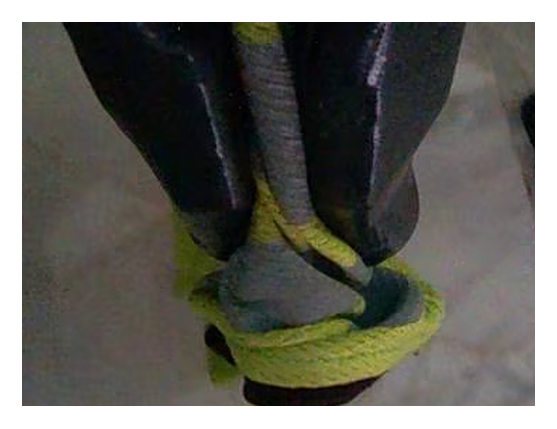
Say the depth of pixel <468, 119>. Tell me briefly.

About 66.0 centimeters from the camera.

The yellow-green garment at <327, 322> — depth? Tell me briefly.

8.2 centimeters, roughly.

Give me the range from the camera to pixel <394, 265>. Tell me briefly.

Maybe 9.1 centimeters.

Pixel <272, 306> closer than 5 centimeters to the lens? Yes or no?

no

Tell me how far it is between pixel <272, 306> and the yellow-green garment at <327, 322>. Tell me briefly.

Roughly 0.8 centimeters in a straight line.

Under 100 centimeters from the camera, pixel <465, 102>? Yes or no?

yes

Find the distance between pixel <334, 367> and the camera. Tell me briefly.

It's about 8.6 centimeters away.

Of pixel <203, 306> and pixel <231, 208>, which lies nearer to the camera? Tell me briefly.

Pixel <231, 208> is closer.

